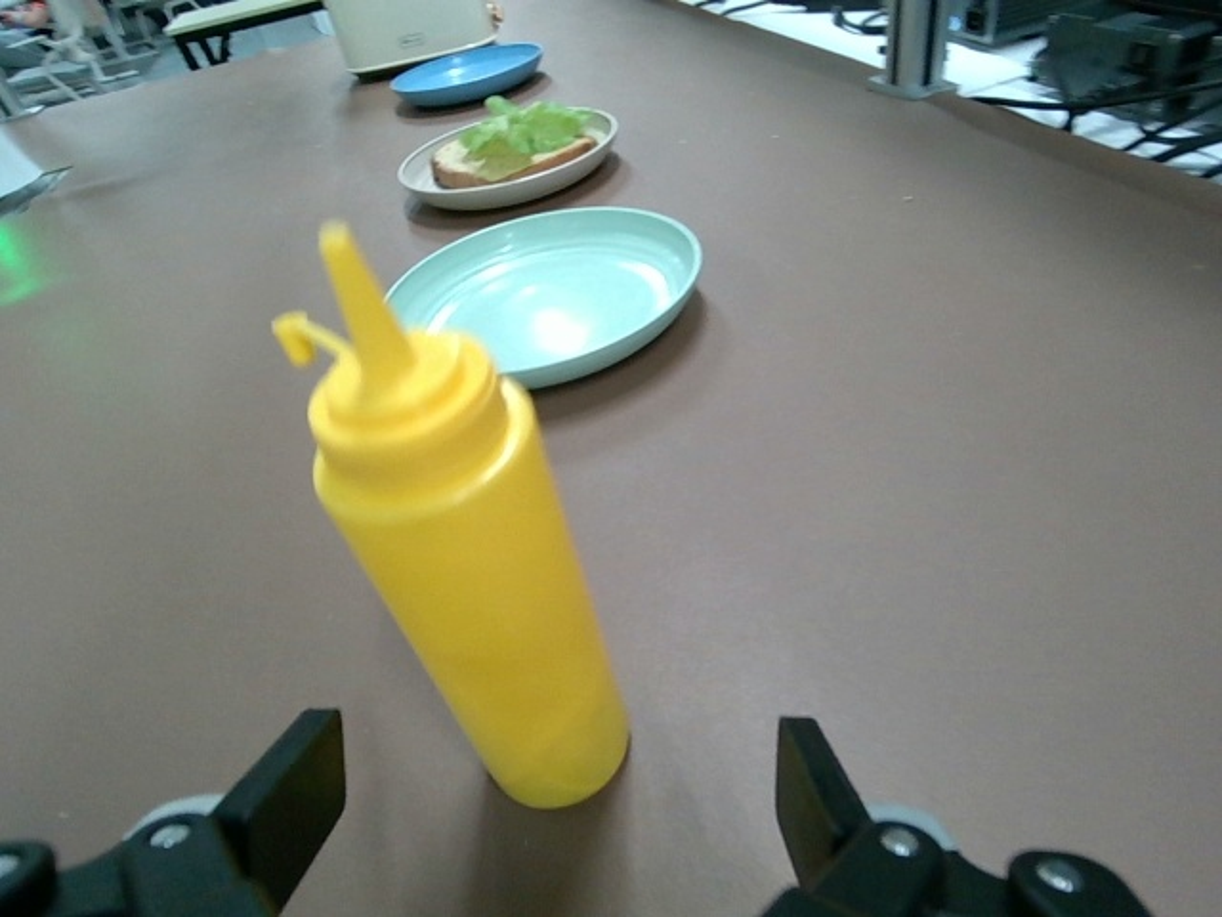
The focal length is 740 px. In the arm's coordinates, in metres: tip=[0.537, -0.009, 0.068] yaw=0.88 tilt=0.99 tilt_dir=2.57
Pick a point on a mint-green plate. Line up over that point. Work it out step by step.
Mint-green plate: at (562, 291)
Spot straight below the gripper: (626, 863)
Error right in the picture ≈ -0.031 m
Error up in the picture ≈ 0.343 m
Picture right, in the arm's axes = (cos(yaw), sin(yaw)) = (cos(0.88), sin(0.88)) = (0.637, 0.771)
Picture up, in the arm's axes = (-sin(yaw), cos(yaw)) = (-0.771, 0.637)
Move = error right × picture right + error up × picture up = -0.031 × (0.637, 0.771) + 0.343 × (-0.771, 0.637) = (-0.284, 0.195) m
New position = tip + move = (0.537, -0.009) + (-0.284, 0.195) = (0.253, 0.186) m
Distance to move = √((-0.284)² + 0.195²) = 0.345 m
Lined up before moving (within 0.02 m)? 0.345 ≥ 0.02, so no
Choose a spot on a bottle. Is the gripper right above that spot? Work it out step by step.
Bottle: at (434, 486)
Spot straight below the gripper: (626, 863)
Error right in the picture ≈ -0.011 m
Error up in the picture ≈ 0.017 m
Picture right, in the arm's axes = (cos(yaw), sin(yaw)) = (cos(0.88), sin(0.88)) = (0.637, 0.771)
Picture up, in the arm's axes = (-sin(yaw), cos(yaw)) = (-0.771, 0.637)
Move = error right × picture right + error up × picture up = -0.011 × (0.637, 0.771) + 0.017 × (-0.771, 0.637) = (-0.020, 0.002) m
New position = tip + move = (0.537, -0.009) + (-0.020, 0.002) = (0.517, -0.007) m
Distance to move = √((-0.020)² + 0.002²) = 0.02010 m
Lined up (within 0.02 m)? 0.02010 ≥ 0.02, so no
